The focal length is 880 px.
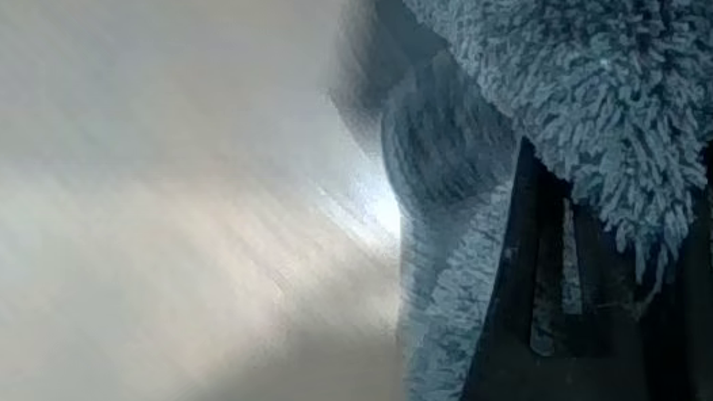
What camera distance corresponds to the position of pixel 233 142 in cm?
21.8

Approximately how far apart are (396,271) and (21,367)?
93 millimetres

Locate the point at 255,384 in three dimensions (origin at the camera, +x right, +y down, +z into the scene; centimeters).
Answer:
(-2.2, 4.2, 22.1)

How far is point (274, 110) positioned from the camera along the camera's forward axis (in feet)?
0.70

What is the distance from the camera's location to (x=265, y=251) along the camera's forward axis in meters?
0.22

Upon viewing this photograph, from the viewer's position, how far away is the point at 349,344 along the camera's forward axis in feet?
0.70

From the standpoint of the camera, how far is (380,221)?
21.1cm

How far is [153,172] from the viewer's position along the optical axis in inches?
8.82

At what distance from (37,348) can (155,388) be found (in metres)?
0.03

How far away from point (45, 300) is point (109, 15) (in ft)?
0.23

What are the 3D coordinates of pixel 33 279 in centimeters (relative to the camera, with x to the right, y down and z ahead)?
(-7.4, 1.8, 23.4)

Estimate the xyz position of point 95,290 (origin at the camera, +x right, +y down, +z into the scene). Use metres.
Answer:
(-0.059, 0.021, 0.230)

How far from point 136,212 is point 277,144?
3.7cm

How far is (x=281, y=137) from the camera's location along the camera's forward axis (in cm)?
21.5

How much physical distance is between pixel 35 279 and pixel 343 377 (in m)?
0.08

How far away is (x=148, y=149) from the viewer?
224mm

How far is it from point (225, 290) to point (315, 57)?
5.8cm

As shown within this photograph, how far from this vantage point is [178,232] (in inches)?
8.80
